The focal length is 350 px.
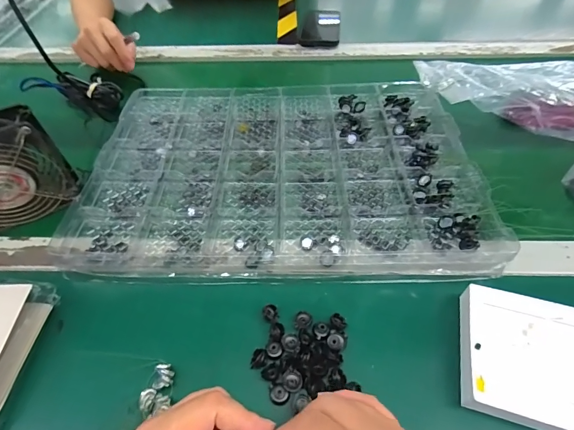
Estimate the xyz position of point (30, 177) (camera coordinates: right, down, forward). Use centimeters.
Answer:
(-28.0, -4.0, 37.5)

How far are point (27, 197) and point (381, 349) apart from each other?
0.41 m

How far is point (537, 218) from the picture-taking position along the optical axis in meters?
0.49

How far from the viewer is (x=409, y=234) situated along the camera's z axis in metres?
0.36

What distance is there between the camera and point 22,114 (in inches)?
14.11

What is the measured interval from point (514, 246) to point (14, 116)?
1.684 feet

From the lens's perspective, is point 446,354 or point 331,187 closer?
point 446,354

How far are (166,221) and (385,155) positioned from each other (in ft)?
0.91

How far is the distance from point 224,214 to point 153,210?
79 mm

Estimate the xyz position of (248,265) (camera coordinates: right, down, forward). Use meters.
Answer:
(-0.039, 0.050, 0.348)

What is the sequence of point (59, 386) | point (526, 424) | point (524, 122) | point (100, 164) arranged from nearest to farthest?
point (526, 424)
point (59, 386)
point (100, 164)
point (524, 122)

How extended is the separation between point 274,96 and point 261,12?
2.051 feet

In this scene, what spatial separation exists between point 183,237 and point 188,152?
0.476ft

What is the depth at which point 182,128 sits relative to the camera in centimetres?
48.3

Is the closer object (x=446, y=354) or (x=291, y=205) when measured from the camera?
(x=446, y=354)

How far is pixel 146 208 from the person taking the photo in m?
0.38

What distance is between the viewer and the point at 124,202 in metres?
0.39

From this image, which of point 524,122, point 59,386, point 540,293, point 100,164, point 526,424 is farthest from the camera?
point 524,122

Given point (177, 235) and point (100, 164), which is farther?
point (100, 164)

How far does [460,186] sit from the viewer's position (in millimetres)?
400

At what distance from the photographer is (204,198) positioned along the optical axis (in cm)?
40.3

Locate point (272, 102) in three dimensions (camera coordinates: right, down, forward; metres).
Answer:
(-0.022, -0.168, 0.519)

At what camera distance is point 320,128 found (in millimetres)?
496
